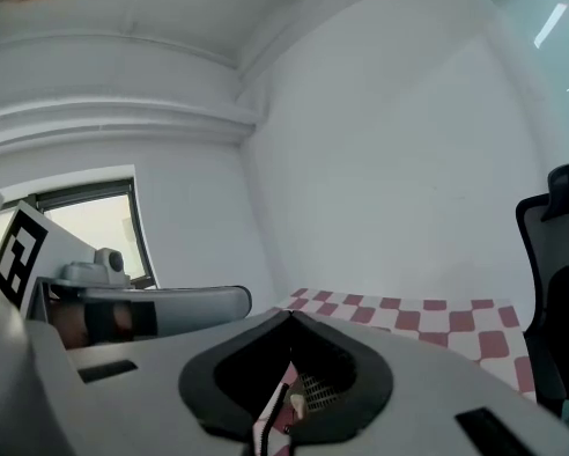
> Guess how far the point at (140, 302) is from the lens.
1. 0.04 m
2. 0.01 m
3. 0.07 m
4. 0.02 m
3
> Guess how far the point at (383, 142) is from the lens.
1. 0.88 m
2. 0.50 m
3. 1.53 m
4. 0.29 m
1
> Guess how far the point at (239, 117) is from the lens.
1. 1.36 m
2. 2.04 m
1
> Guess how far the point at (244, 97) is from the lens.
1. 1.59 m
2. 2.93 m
1
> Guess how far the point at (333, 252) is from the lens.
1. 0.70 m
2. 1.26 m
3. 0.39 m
2
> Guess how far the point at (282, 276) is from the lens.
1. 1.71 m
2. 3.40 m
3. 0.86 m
1
